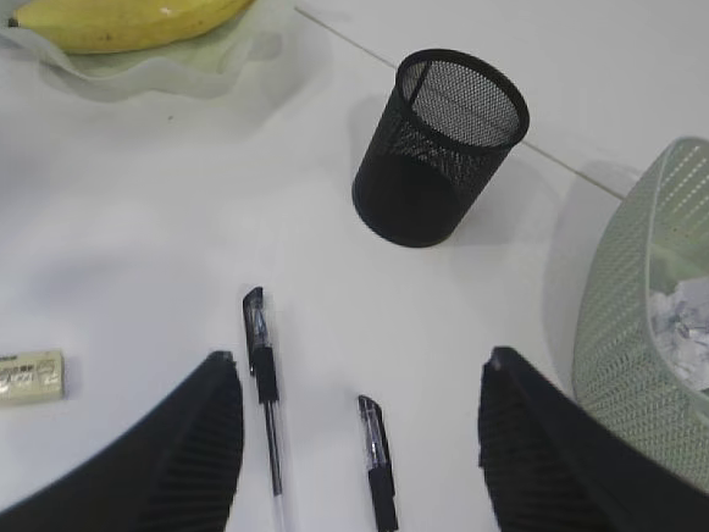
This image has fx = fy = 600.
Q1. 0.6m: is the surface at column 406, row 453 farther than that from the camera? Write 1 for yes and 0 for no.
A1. 0

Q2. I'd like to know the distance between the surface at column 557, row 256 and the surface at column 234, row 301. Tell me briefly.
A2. ~0.237m

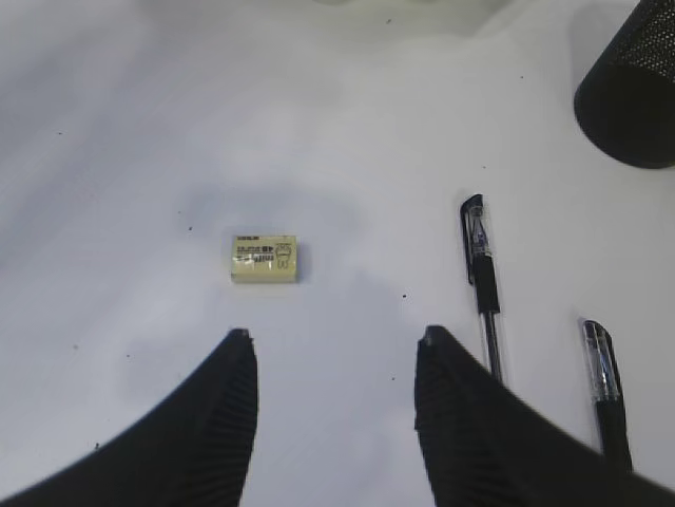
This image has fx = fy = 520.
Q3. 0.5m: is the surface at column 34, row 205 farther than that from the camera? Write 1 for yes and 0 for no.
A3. 0

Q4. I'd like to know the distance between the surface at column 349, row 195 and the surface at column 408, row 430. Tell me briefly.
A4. ~0.126m

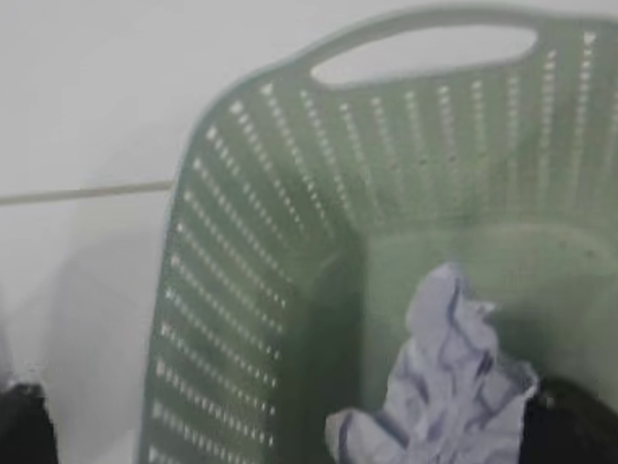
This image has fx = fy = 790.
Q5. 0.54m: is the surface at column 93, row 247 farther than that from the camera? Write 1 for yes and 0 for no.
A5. 0

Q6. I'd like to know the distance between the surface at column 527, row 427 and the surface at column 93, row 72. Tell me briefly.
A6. ~0.338m

